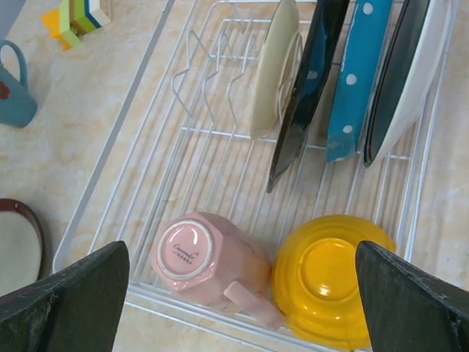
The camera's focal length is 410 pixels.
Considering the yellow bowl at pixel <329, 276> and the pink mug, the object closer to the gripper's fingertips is the pink mug.
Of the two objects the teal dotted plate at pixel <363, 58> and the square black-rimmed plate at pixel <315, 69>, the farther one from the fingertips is the teal dotted plate.
